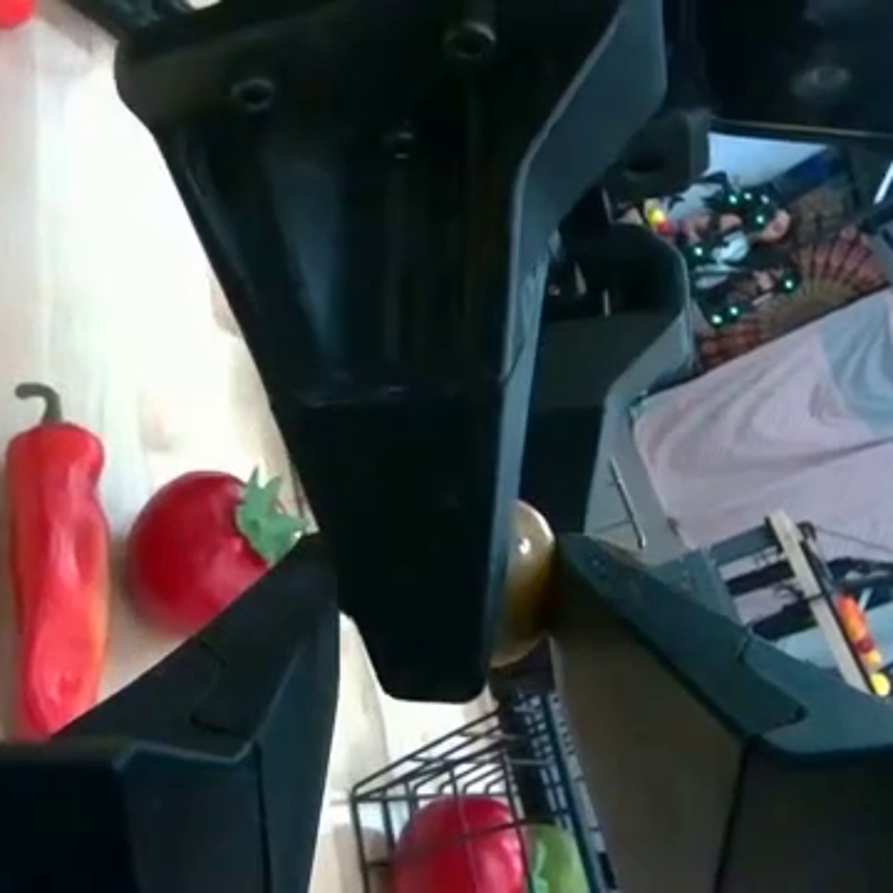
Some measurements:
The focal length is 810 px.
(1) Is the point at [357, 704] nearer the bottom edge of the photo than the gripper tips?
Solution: Yep
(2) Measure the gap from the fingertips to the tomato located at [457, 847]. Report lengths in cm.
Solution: 28.3 cm
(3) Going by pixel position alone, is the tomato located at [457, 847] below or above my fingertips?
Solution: Below
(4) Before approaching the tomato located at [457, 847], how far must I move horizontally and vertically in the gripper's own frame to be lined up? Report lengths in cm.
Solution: Right: 2.1 cm / down: 22.8 cm
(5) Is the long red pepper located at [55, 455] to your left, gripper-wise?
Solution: Yep
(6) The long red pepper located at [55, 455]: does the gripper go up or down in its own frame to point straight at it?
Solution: Down
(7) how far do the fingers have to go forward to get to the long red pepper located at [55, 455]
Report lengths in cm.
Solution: 16.8 cm
